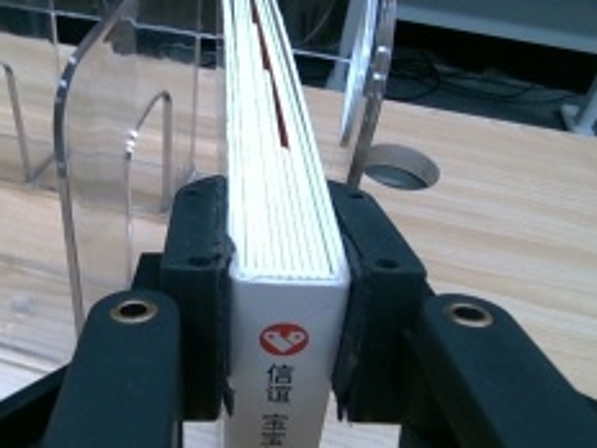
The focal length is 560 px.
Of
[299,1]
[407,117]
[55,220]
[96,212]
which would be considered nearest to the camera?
[96,212]

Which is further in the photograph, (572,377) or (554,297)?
(554,297)

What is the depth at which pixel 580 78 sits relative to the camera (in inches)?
72.75

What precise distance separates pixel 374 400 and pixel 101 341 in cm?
4.1

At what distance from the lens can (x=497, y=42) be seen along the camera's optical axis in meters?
1.83

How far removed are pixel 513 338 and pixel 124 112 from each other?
0.15m

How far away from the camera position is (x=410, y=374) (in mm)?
78

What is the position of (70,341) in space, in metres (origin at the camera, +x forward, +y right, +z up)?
(0.220, -0.093, -0.048)

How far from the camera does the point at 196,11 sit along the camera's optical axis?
0.25 m

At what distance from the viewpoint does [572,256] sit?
311 mm

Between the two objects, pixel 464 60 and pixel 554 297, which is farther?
pixel 464 60

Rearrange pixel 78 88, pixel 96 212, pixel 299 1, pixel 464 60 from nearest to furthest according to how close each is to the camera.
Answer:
pixel 78 88
pixel 96 212
pixel 299 1
pixel 464 60

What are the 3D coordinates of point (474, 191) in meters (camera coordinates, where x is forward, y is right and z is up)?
(0.345, 0.102, 0.019)

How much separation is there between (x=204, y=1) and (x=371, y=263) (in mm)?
213

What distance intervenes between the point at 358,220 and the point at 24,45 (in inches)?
9.09

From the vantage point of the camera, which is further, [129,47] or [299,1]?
[299,1]

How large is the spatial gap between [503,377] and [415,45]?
1.96 m

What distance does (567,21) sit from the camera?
64.33 inches

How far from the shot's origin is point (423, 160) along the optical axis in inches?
14.34

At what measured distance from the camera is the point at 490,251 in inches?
12.01

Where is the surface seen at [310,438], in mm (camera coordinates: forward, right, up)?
(93, 2, -35)

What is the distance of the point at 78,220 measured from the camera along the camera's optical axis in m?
0.17
